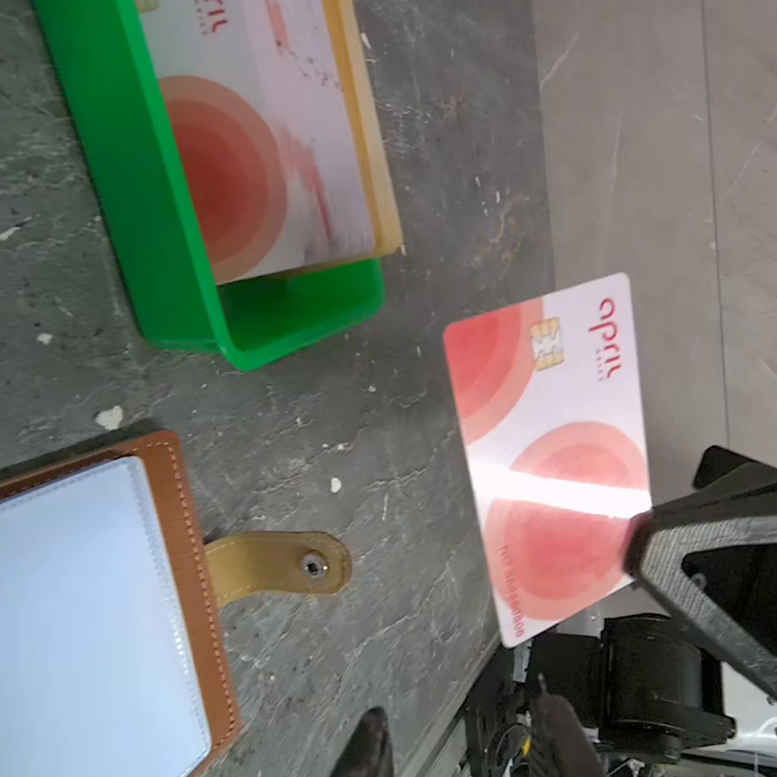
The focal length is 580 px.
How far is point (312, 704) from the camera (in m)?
0.250
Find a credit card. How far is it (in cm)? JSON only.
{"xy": [541, 361], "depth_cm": 14.7}
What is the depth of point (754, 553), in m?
0.203
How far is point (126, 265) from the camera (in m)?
0.173
